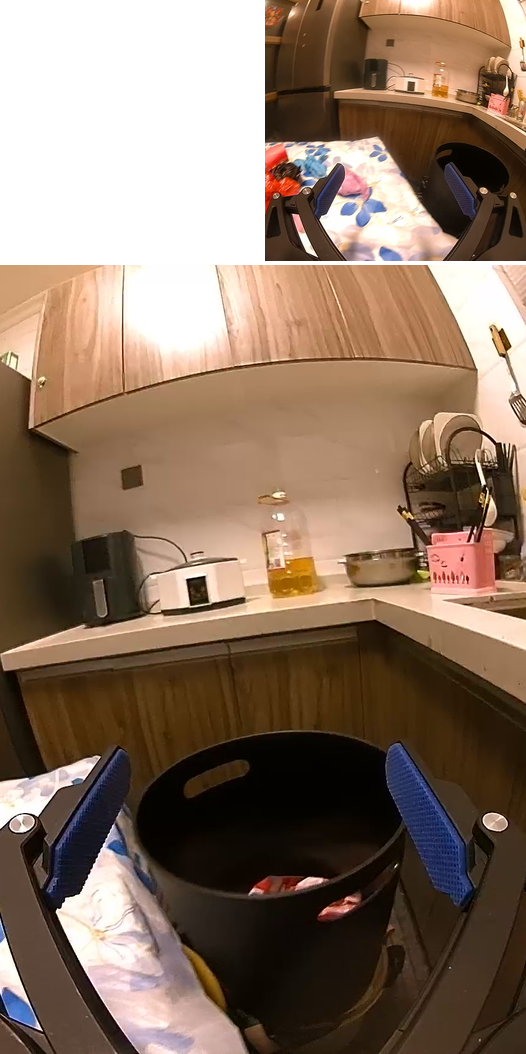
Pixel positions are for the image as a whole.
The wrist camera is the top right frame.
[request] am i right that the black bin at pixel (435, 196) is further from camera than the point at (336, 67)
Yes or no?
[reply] No.
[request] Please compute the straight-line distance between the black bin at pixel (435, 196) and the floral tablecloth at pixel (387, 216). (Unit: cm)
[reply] About 12.0 cm.
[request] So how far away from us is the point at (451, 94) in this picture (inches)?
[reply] About 47.8 in.
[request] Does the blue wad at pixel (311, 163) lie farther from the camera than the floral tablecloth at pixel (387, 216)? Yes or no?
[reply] Yes.
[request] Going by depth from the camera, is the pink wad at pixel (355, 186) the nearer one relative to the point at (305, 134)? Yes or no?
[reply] Yes.
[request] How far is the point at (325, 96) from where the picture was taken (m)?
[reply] About 0.726 m.
